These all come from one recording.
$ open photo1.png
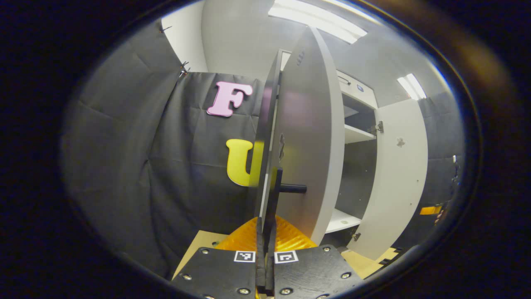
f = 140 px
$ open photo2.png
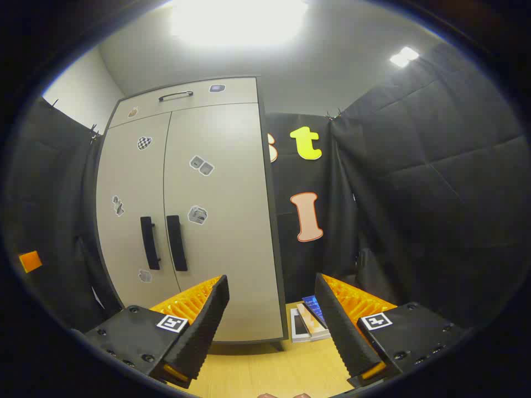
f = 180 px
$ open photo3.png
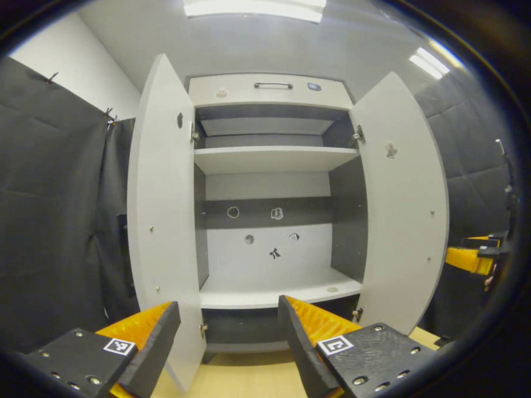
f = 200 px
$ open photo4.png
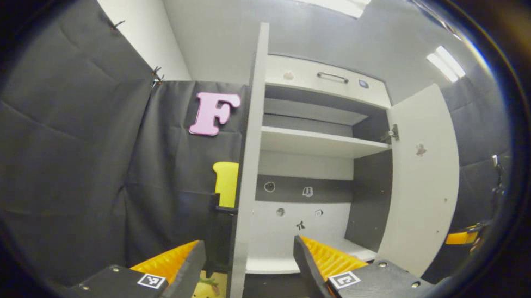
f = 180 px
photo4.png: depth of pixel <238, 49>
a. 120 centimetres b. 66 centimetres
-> a
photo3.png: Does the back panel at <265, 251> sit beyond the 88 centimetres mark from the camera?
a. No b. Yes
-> a
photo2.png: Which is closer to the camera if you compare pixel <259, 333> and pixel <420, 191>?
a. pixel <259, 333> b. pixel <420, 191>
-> a
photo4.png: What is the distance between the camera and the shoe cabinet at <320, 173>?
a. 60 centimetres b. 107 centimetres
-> a
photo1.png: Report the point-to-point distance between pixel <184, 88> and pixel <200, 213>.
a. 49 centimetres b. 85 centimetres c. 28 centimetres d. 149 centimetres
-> b
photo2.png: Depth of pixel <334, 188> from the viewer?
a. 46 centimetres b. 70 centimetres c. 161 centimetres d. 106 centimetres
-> d
